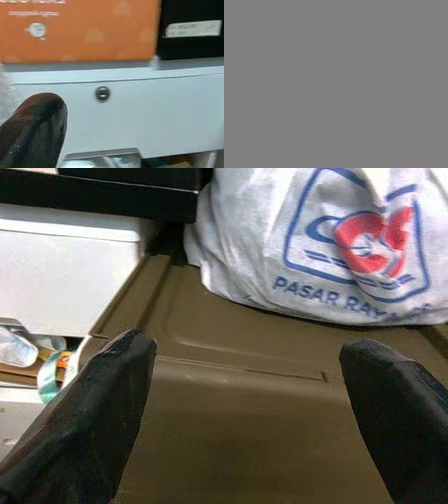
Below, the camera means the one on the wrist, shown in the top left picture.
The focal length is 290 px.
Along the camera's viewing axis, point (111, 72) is 39.0 cm out.
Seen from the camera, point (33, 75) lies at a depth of 36.4 cm.
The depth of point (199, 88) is 42.4 cm.
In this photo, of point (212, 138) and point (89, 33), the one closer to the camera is point (89, 33).
